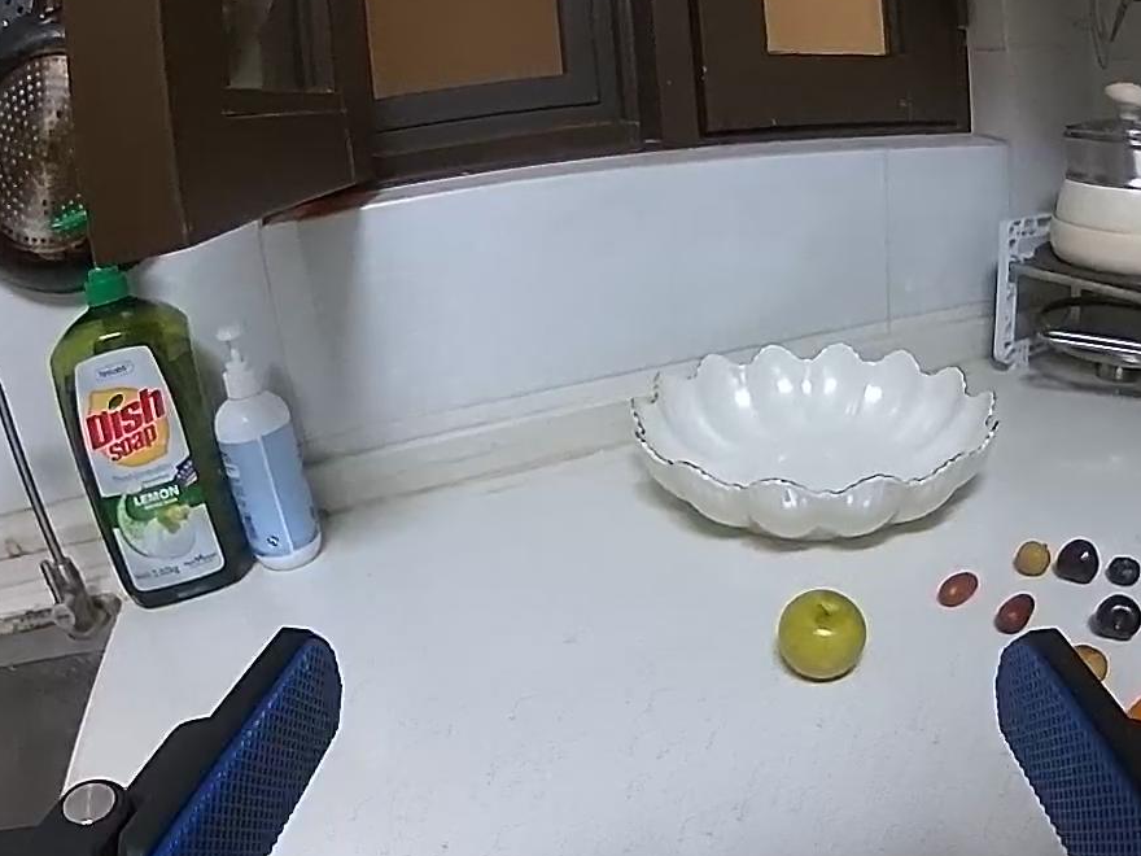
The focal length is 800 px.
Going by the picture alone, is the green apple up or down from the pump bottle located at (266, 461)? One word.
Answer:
down
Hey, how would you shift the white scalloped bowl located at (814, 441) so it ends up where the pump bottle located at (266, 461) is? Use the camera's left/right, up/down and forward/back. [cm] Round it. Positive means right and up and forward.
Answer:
-42, -1, -17
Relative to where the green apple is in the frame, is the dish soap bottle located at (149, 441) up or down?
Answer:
up
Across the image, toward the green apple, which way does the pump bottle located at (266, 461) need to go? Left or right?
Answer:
right
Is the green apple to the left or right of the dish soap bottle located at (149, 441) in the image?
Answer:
right
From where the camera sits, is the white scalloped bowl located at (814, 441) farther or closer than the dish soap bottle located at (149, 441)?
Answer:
farther
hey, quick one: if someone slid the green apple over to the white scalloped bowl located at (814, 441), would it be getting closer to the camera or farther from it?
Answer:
farther
